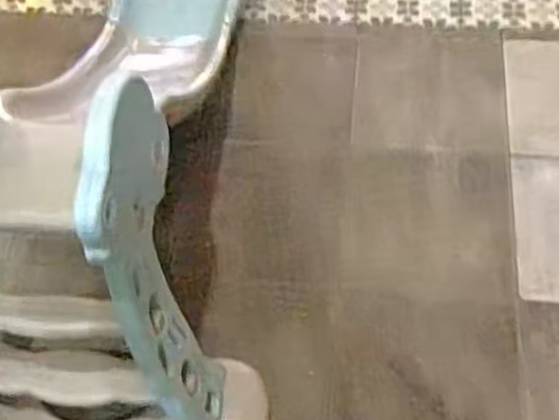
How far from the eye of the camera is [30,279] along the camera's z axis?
5.126ft

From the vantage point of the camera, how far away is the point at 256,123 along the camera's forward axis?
1.79 m

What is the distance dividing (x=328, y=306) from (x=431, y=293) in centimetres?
23.7

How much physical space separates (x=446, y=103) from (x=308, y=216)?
49.0 cm

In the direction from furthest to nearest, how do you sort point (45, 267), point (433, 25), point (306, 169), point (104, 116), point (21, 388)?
point (433, 25) → point (306, 169) → point (45, 267) → point (21, 388) → point (104, 116)

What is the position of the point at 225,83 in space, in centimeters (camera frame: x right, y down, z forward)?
(-14.4, -33.1, 184.0)

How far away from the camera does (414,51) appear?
1.92 metres

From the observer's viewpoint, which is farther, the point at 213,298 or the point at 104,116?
the point at 213,298

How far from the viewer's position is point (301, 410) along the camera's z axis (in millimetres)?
1442

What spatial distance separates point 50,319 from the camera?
128.3cm

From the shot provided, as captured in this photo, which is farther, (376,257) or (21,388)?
(376,257)

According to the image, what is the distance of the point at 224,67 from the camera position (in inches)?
73.56

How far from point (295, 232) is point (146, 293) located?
1.949 feet

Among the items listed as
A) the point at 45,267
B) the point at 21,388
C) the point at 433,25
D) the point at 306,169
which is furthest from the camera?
the point at 433,25

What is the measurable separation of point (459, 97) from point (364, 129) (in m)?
0.27

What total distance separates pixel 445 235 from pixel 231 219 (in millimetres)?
515

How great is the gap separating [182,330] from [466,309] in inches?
25.71

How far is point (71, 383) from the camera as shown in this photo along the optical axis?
1416 millimetres

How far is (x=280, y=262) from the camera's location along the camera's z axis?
165.1cm

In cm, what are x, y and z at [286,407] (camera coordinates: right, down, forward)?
(1.5, 41.7, 145.1)

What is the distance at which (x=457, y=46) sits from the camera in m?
1.92

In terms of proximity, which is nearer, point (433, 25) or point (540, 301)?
point (540, 301)

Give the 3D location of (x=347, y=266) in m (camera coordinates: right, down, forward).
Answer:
(0.160, 0.135, 1.633)
